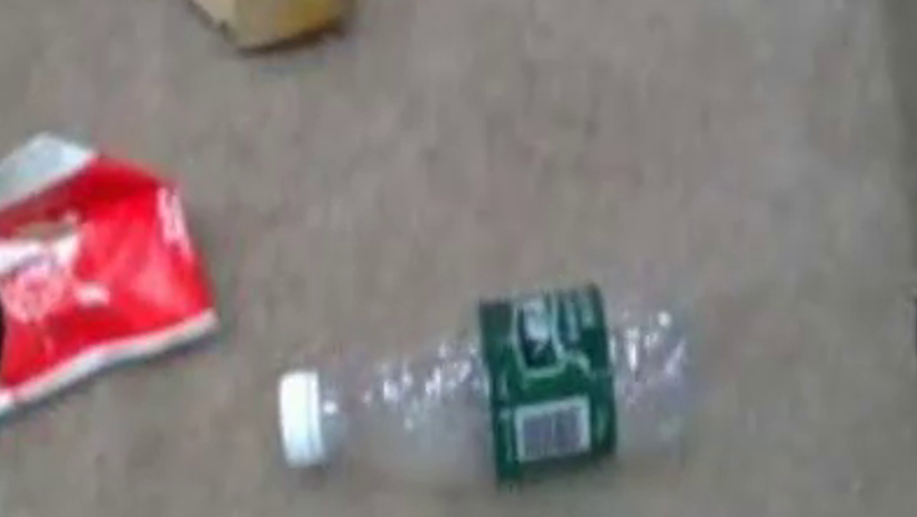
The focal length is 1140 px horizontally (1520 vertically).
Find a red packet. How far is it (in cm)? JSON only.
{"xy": [80, 241], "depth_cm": 55.4}
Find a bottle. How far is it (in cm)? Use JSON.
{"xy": [569, 380], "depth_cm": 47.5}
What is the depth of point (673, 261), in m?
0.560
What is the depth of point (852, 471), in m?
0.498
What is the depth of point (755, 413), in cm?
51.6
